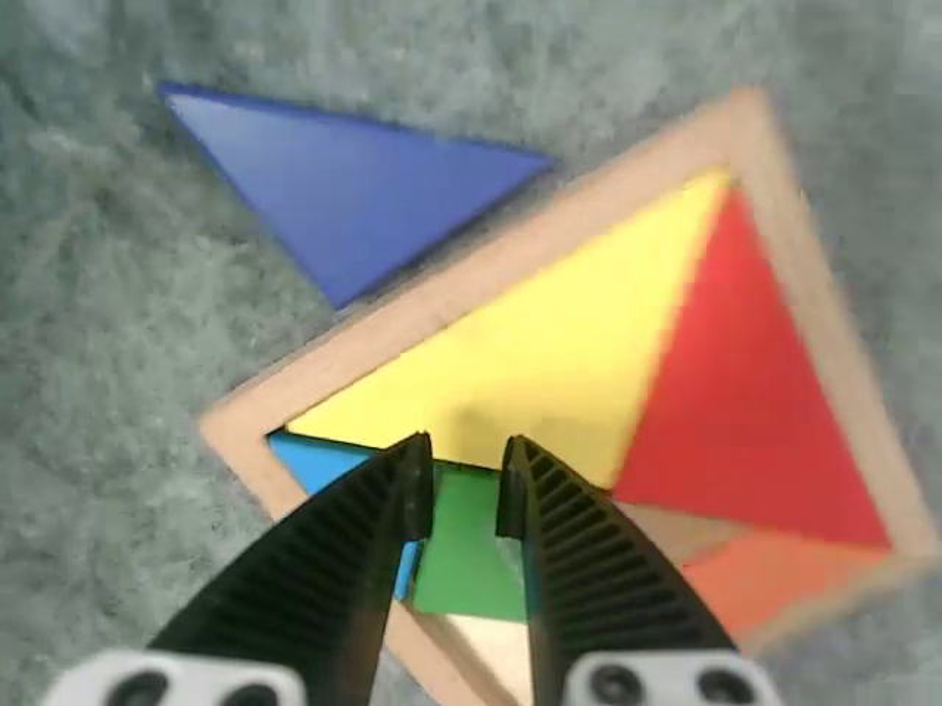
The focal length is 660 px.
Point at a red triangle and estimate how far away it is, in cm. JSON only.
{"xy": [738, 437], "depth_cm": 13.7}
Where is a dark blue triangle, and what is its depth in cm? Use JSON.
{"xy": [358, 194], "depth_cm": 11.6}
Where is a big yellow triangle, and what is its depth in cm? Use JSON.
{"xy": [551, 364], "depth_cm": 12.9}
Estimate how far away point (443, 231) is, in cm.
12.0
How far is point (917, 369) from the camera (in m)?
0.145
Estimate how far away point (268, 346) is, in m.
0.134
